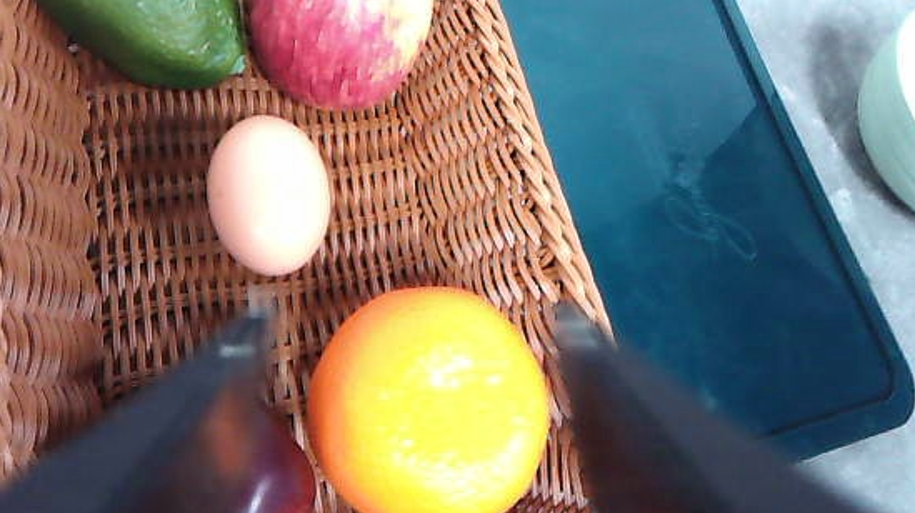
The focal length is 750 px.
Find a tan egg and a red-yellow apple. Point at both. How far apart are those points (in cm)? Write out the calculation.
Tan egg: pixel (269, 195), depth ≈ 26.0 cm
Red-yellow apple: pixel (340, 7), depth ≈ 26.9 cm
Offset in the image plane ≈ 7.1 cm
Depth offset = 26.9 - 26.0 = 0.9 cm
Distance = √(offset in the image plane² + depth offset²) = √(7.1² + 0.9²) = 7.2 cm
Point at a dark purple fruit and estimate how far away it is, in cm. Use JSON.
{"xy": [265, 495], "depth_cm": 20.4}
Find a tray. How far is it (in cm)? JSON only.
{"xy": [684, 199], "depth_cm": 37.7}
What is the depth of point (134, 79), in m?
0.29
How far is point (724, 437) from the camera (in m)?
0.08
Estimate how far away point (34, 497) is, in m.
0.07
